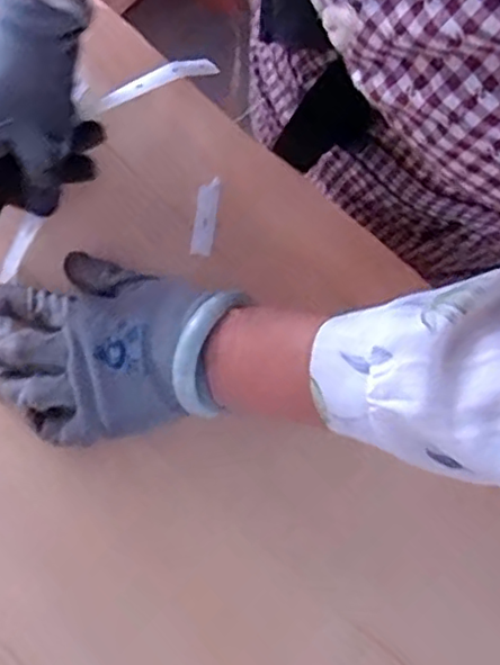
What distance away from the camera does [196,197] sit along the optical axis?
460mm

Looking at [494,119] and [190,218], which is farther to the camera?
[190,218]

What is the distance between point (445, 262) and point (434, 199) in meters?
0.158

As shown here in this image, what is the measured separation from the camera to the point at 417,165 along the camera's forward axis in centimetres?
41.6

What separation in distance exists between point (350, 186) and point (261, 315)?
0.676 feet

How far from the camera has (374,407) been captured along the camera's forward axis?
32.4 cm

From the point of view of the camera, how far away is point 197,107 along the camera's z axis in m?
0.459

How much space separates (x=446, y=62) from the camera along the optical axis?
0.256 m

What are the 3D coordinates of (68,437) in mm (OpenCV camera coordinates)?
(-108, 61, 409)

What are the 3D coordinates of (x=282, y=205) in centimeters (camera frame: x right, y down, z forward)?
(2.1, -8.5, 45.7)

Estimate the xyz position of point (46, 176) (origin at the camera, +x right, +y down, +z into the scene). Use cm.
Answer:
(-12.1, -9.3, 39.9)

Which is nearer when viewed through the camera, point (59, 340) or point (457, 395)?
point (457, 395)

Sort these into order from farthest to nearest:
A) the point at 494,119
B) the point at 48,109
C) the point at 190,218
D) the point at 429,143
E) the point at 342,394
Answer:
the point at 190,218 → the point at 48,109 → the point at 342,394 → the point at 429,143 → the point at 494,119

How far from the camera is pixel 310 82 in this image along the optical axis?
1.364 ft

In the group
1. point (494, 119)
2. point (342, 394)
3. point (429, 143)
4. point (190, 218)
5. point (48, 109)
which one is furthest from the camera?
point (190, 218)

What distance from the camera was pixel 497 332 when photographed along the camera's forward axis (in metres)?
0.322

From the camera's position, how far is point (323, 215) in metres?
0.451

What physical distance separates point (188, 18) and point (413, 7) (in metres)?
1.181

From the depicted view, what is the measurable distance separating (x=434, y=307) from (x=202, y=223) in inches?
7.29

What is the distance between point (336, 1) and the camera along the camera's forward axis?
0.273 m

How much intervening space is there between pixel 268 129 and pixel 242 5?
0.563 meters

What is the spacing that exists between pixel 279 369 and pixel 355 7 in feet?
0.581
